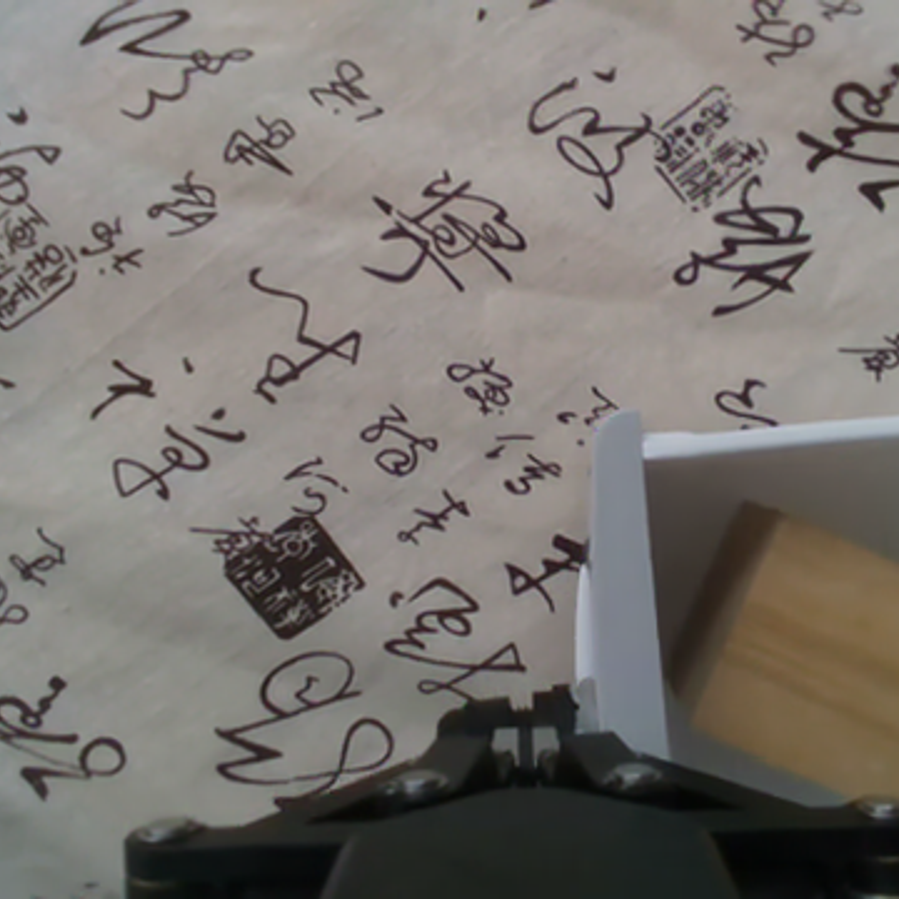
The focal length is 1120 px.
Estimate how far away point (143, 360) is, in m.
0.33
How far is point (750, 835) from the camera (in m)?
0.12
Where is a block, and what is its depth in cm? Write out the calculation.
Position in the image: (830, 650)
Opposite edges: (781, 768), (878, 557)
Size in pixels = sqrt((878 - 781)^2 + (768 - 557)^2) = 232 px
Real size ≈ 5.6 cm
Depth = focal length * real size / size in pixels = 1120 * 5.6 / 232 = 27.0 cm
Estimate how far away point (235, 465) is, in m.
0.33
